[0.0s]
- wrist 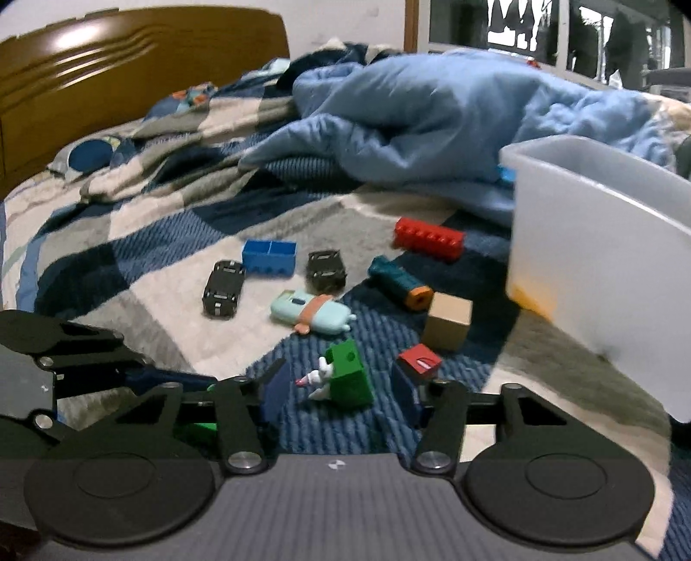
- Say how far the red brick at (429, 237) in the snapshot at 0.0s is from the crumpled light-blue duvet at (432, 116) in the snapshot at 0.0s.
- About 15.6 cm.
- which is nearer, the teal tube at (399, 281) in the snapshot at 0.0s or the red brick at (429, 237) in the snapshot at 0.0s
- Closer: the teal tube
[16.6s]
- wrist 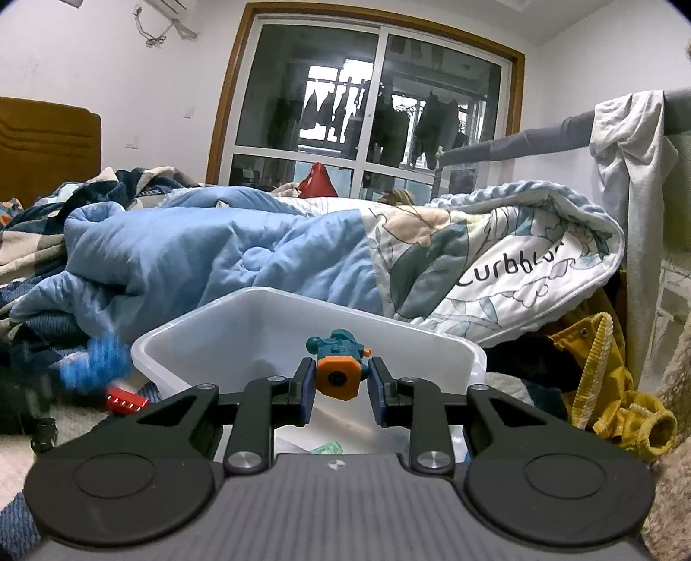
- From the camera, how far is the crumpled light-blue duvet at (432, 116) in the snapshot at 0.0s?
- It's about 33.2 cm away.
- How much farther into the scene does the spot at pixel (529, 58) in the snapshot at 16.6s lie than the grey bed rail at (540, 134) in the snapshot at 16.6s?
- About 110.5 cm.
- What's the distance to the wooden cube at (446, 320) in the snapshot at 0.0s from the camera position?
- Estimated at 20.8 cm.
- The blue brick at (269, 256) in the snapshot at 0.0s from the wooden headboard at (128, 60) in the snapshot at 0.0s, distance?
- ~134.9 cm
